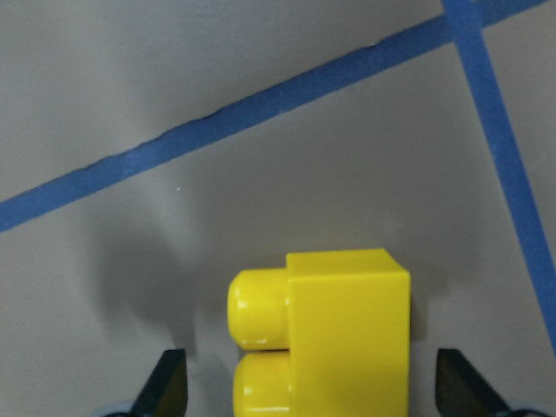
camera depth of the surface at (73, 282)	15.7 centimetres.
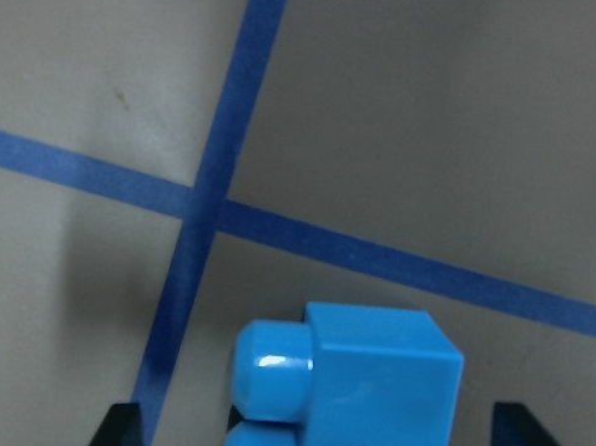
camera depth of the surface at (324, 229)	17.5 centimetres.
